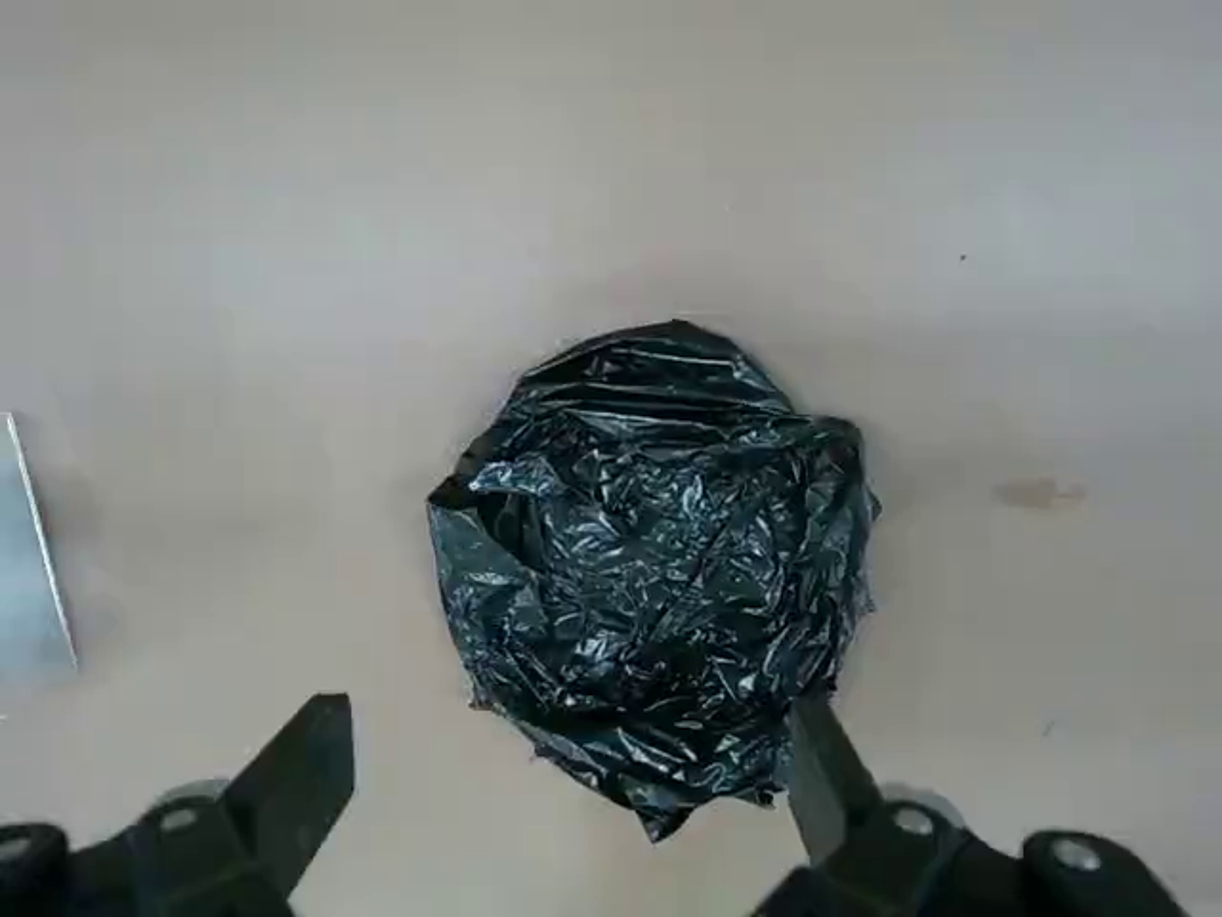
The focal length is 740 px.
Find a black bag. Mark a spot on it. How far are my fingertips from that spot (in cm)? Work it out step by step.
Where the fingertips would meet: pixel (575, 709), depth ≈ 15.6 cm
Black bag: pixel (652, 533), depth ≈ 57.3 cm
Ahead = object depth - fingertip depth = 57.3 - 15.6 = 41.7 cm
Right of the fingertips ≈ 3.7 cm
Down from the fingertips ≈ -0.1 cm
Total distance = √(ahead² + right² + down²) = √(41.7² + 3.7² + (-0.1)²) = 41.9 cm
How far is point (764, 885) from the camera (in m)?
0.66
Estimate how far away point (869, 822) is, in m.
0.10
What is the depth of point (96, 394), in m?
0.58
